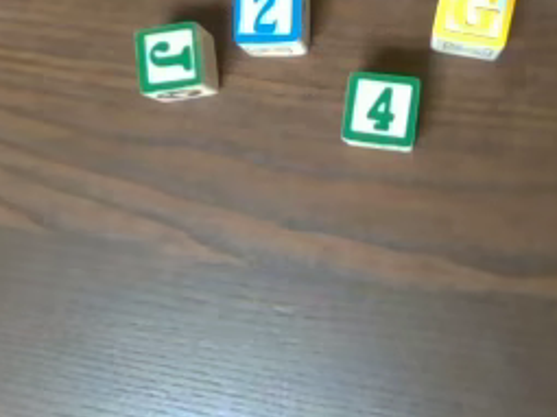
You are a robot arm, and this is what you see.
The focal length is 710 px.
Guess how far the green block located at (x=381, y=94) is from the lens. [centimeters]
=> 30.2 cm
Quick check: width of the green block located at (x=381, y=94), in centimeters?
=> 3.1 cm
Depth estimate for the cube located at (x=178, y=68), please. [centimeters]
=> 32.2 cm
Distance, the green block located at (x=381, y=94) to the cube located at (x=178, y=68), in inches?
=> 3.6 in
